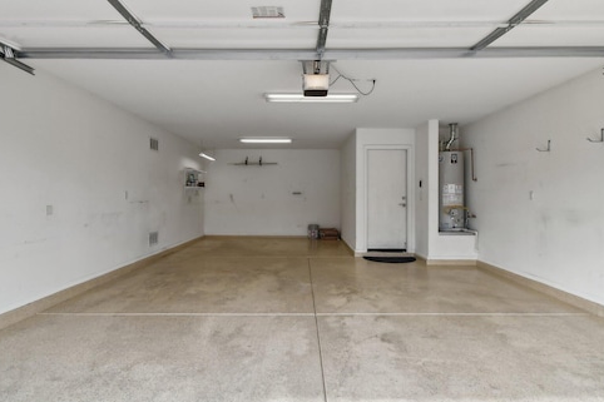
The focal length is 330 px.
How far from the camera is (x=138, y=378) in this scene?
7.48ft

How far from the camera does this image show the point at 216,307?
12.2 feet

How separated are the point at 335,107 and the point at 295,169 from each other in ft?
15.8

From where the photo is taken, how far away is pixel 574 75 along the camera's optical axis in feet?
11.6

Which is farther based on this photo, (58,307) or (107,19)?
(58,307)

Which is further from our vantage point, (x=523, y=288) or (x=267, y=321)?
(x=523, y=288)

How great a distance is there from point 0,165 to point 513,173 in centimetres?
608

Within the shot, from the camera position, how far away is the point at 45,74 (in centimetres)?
369

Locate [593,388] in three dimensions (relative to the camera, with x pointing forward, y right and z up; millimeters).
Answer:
(2053, 1853, -1192)

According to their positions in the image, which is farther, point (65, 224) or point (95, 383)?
point (65, 224)

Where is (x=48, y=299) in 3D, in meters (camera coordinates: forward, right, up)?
(3.73, -2.71, -1.06)

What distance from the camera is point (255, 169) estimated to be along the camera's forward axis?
32.1ft

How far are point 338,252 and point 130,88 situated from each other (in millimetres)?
4921

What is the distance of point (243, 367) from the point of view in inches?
94.5

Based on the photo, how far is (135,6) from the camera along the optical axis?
7.69 feet

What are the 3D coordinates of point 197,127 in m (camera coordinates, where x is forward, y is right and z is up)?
(6.51, -1.99, 1.43)

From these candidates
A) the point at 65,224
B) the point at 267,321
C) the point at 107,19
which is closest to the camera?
the point at 107,19

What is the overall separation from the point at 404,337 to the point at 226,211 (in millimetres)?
7704

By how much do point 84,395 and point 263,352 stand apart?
114 centimetres

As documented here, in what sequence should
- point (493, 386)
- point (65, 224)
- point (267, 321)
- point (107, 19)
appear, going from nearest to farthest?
point (493, 386) < point (107, 19) < point (267, 321) < point (65, 224)

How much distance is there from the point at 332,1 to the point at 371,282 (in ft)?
11.8

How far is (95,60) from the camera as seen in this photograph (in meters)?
3.31

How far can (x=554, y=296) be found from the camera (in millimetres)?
3902
